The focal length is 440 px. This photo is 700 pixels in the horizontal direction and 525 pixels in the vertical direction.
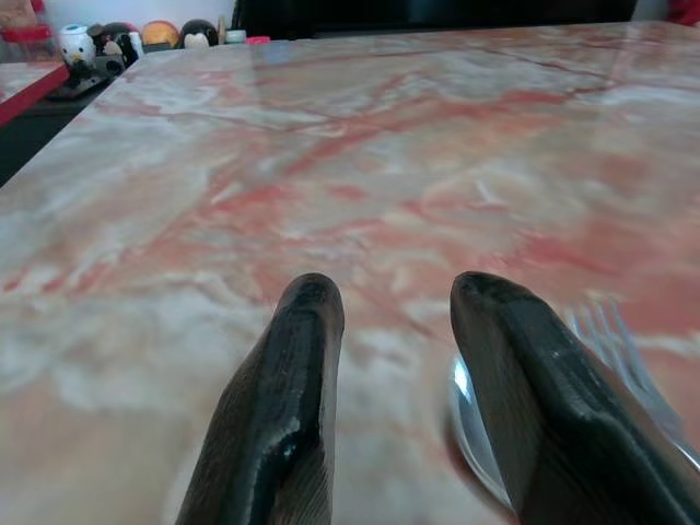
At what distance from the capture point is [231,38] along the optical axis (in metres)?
1.181

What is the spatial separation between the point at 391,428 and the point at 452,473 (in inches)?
1.01

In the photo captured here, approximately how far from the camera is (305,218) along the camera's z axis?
273mm

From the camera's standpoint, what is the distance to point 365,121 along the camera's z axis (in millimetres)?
401

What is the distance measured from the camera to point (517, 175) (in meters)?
0.307

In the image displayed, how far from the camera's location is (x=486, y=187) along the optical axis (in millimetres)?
295

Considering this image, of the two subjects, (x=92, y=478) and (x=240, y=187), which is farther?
(x=240, y=187)

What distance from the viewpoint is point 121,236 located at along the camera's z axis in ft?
0.874

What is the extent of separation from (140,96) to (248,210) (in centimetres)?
31.6

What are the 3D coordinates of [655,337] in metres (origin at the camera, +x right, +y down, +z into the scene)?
(0.132, 0.036, 0.186)

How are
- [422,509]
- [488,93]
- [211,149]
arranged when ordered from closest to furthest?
[422,509] → [211,149] → [488,93]

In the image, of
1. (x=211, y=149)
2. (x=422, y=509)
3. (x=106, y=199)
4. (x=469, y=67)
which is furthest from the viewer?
(x=469, y=67)

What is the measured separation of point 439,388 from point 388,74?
442 millimetres

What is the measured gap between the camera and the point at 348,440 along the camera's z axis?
6.12 inches

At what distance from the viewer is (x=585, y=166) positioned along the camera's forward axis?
31.4cm

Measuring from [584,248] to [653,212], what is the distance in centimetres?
6.6

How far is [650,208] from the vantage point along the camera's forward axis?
26.8 cm

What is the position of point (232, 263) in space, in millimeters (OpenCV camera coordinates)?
(-64, 5, 240)

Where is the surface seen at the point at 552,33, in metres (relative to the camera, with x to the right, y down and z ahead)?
(0.339, -0.363, 0.718)

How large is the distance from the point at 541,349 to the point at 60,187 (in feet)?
1.192

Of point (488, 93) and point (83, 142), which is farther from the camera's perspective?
point (488, 93)

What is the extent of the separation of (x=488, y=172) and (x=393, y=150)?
0.078 meters
